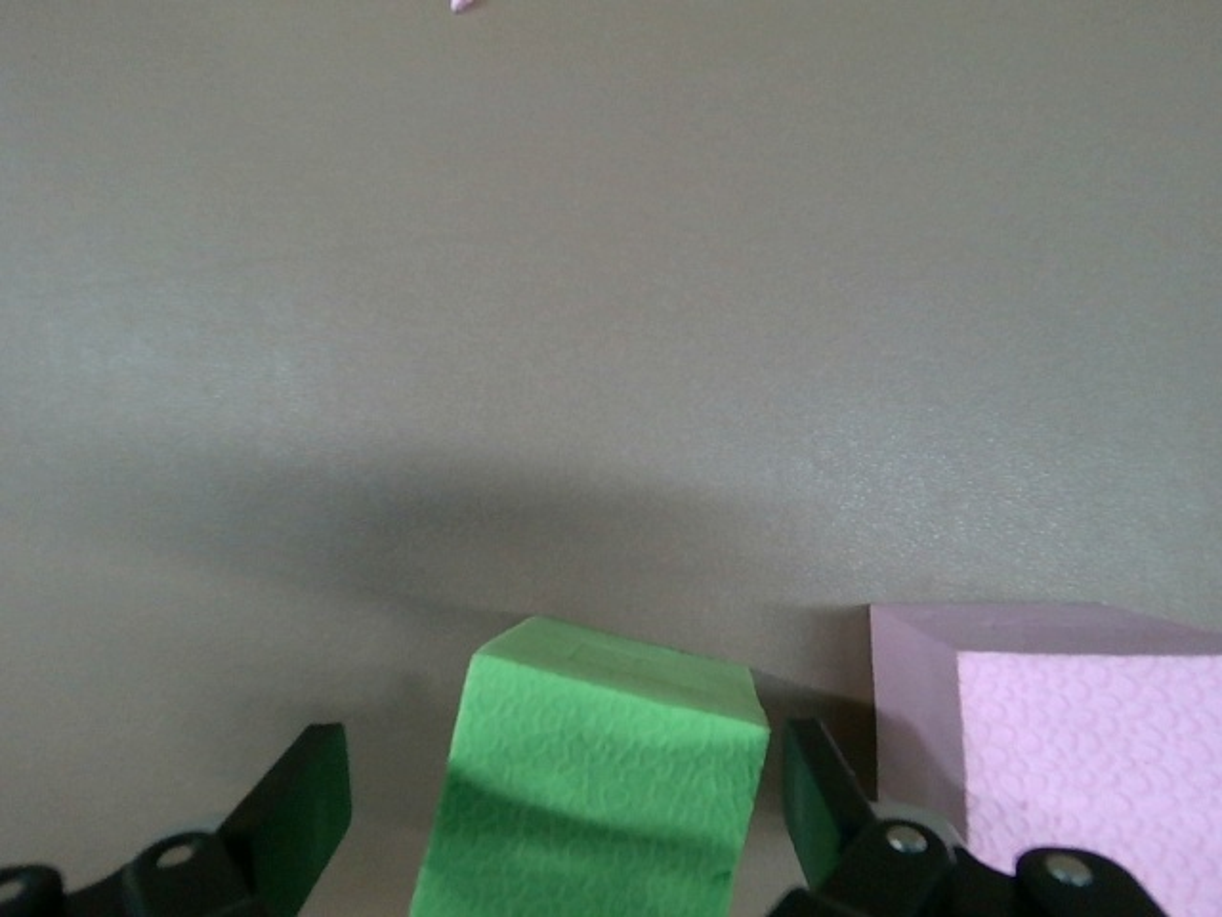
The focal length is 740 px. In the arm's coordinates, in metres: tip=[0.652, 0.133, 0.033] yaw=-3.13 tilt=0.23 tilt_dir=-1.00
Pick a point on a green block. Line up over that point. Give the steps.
Green block: pixel (608, 753)
Going straight down, the gripper lands at: (566, 730)
Gap right in the picture ≈ 0.014 m
Gap up in the picture ≈ 0.006 m (measured parallel to the ground, though from here the point appears below the landing spot)
Picture right, in the arm's axes = (cos(yaw), sin(yaw)) = (cos(-3.13), sin(-3.13)) = (-1.000, -0.012)
Picture up, in the arm's axes = (-sin(yaw), cos(yaw)) = (0.012, -1.000)
Move = gap right · picture right + gap up · picture up = 0.014 · (-1.000, -0.012) + 0.006 · (0.012, -1.000) = (-0.014, -0.006) m
Goal = tip + move = (0.652, 0.133) + (-0.014, -0.006) = (0.638, 0.127) m
Length of the move = √((-0.014)² + (-0.006)²) = 0.015 m
Lined up before moving (within 0.02 m)? 0.015 < 0.02, so yes
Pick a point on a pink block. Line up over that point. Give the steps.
Pink block: pixel (1041, 725)
Going straight down, the gripper lands at: (566, 730)
Gap right in the picture ≈ 0.088 m
Gap up in the picture ≈ 0.011 m
Picture right, in the arm's axes = (cos(yaw), sin(yaw)) = (cos(-3.13), sin(-3.13)) = (-1.000, -0.012)
Picture up, in the arm's axes = (-sin(yaw), cos(yaw)) = (0.012, -1.000)
Move = gap right · picture right + gap up · picture up = 0.088 · (-1.000, -0.012) + 0.011 · (0.012, -1.000) = (-0.088, -0.012) m
Goal = tip + move = (0.652, 0.133) + (-0.088, -0.012) = (0.564, 0.121) m
Length of the move = √((-0.088)² + (-0.012)²) = 0.089 m
Lined up before moving (within 0.02 m)? 0.089 ≥ 0.02, so no
